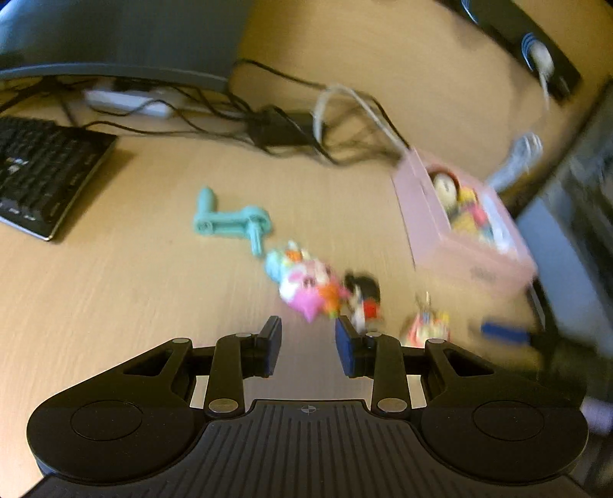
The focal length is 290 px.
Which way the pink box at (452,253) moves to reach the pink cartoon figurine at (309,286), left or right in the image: left.
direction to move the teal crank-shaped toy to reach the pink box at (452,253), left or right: right
